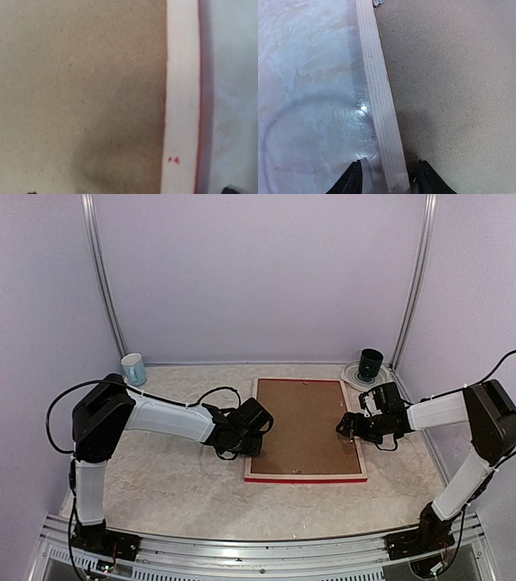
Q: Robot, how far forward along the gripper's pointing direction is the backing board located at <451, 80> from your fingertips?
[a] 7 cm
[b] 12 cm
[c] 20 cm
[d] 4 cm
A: d
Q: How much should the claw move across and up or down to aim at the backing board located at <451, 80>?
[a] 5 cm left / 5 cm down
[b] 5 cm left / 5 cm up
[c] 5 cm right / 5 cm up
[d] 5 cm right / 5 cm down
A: c
